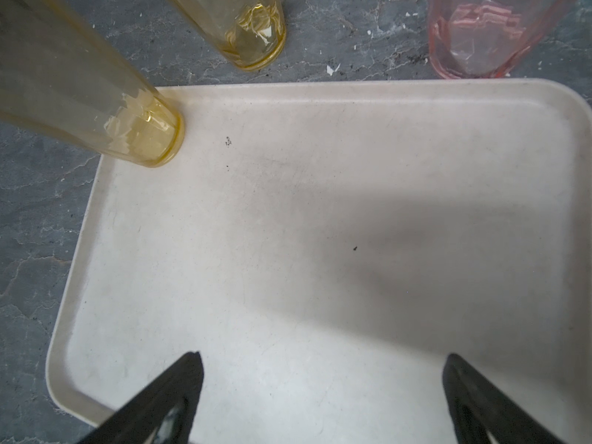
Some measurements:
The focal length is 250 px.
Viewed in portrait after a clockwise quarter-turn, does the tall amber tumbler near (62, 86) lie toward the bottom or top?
top
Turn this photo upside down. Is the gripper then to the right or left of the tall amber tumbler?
left
